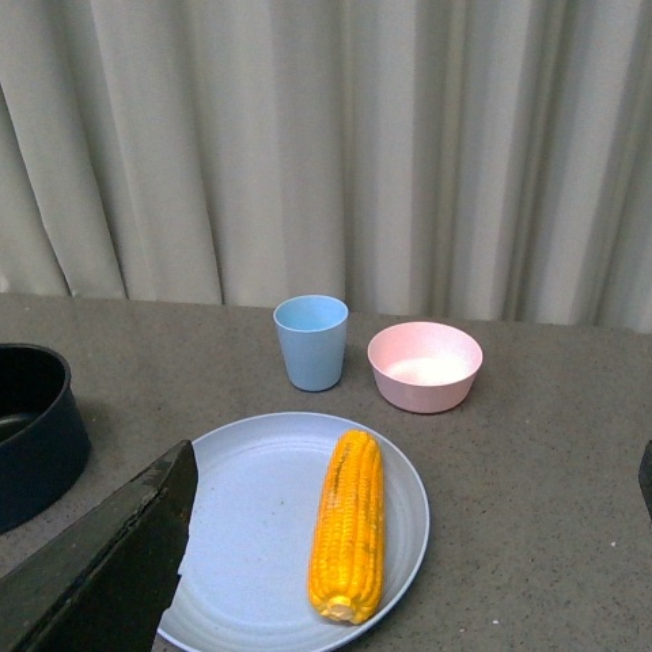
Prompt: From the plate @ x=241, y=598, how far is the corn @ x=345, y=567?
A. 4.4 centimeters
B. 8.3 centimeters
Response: B.

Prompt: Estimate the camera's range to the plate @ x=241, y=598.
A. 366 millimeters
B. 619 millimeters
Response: A.

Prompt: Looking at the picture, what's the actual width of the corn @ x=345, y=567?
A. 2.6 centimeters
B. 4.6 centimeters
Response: B.

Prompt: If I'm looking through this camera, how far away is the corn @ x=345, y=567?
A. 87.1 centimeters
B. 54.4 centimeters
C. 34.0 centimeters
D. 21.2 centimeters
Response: C.

